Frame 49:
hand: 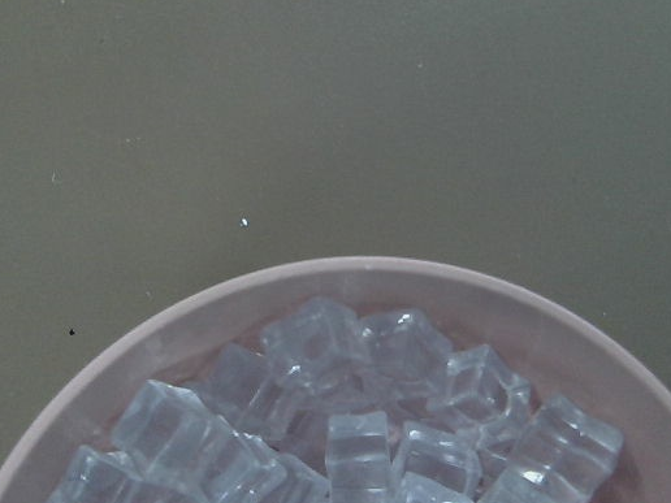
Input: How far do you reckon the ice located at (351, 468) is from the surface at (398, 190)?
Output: 0.121 meters.
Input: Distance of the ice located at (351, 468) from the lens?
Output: 0.189 meters.
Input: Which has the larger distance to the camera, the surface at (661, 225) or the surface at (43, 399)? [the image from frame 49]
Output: The surface at (661, 225).
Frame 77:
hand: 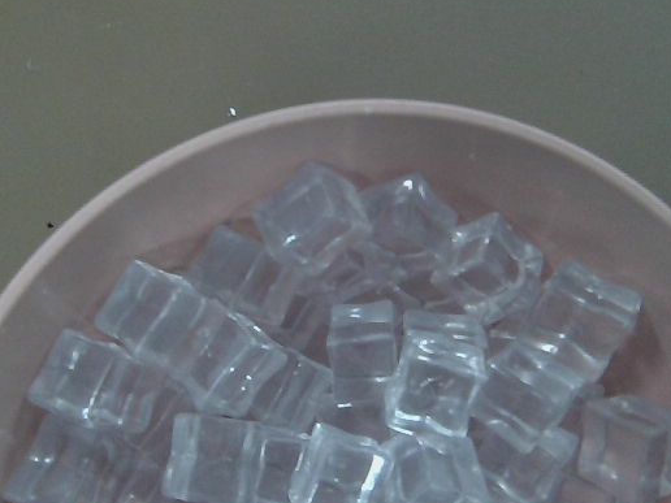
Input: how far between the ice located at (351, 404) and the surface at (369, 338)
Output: 0.021 meters.
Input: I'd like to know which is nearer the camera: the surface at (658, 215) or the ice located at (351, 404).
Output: The surface at (658, 215).
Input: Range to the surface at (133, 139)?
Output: 0.233 meters.
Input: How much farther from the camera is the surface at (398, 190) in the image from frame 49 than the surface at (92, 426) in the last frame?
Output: 0.106 meters.
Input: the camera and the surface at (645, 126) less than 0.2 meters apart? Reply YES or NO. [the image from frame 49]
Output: NO.
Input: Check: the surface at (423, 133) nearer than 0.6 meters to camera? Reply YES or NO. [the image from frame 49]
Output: YES.
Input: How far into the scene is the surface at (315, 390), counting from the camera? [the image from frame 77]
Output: 0.181 meters.
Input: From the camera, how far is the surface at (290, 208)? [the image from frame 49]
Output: 0.255 meters.
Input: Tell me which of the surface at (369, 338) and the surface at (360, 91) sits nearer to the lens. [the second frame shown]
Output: The surface at (369, 338).
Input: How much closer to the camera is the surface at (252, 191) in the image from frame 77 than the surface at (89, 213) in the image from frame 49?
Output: 0.081 meters.
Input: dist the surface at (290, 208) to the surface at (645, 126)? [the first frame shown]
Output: 0.162 meters.
